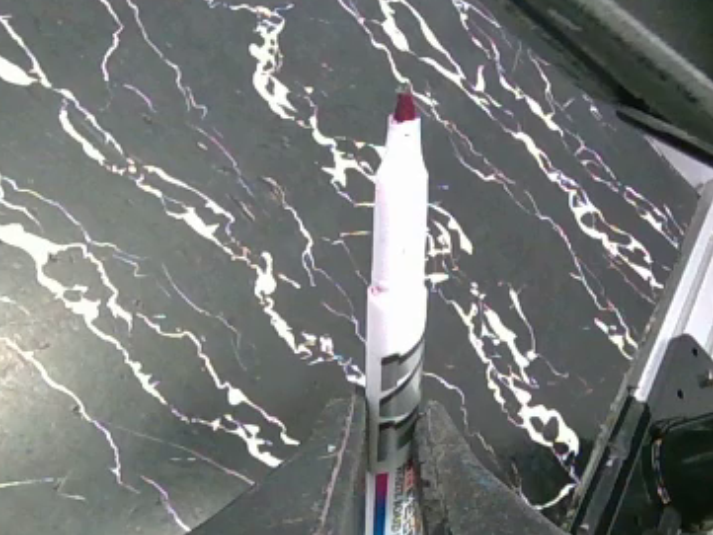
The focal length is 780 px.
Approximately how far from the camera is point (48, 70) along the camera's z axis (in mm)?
340

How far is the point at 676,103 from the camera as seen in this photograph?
0.361 feet

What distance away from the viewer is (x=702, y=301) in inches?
21.18

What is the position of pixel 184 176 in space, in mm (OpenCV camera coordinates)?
(-76, -40, 355)

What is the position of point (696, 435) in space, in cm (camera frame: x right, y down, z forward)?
(19.0, 9.4, 41.7)

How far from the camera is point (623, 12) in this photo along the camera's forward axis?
103 millimetres

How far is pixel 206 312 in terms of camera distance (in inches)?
13.15

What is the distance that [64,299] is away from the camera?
305 mm

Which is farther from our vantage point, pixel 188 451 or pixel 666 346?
pixel 666 346

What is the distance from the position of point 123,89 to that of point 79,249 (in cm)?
8.2

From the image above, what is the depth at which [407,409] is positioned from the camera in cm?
13.7

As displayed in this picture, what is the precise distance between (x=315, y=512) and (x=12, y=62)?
301mm

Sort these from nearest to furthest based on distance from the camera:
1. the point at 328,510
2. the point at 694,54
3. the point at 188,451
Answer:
the point at 328,510, the point at 694,54, the point at 188,451

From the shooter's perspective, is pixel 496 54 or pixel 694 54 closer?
pixel 694 54

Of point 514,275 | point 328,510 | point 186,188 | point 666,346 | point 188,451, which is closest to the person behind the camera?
point 328,510

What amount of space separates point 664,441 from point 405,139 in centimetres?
37.3

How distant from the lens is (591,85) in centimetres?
14.3

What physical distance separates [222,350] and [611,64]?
0.247 meters

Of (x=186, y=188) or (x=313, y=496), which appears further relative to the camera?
(x=186, y=188)

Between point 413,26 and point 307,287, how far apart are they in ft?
0.664

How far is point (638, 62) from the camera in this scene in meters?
0.106

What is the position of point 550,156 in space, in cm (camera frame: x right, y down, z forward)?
(12.7, -7.2, 50.5)

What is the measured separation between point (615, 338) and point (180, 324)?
27.7 cm
